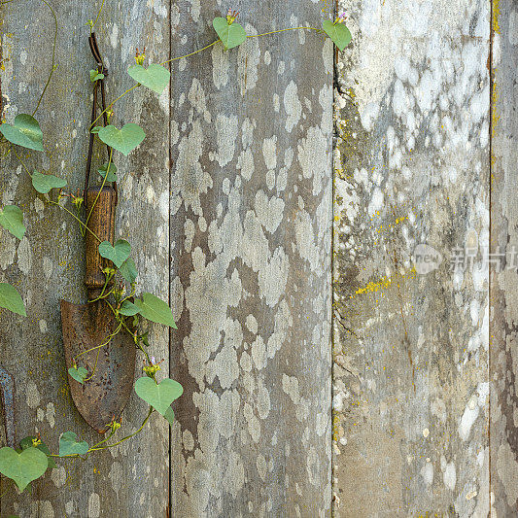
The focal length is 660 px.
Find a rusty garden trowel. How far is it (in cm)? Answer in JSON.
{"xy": [98, 313], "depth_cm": 64.6}
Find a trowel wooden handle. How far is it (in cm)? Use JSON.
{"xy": [101, 230], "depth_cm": 62.8}
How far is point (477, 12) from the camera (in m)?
0.693
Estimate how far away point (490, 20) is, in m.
0.696
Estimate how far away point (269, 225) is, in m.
0.673
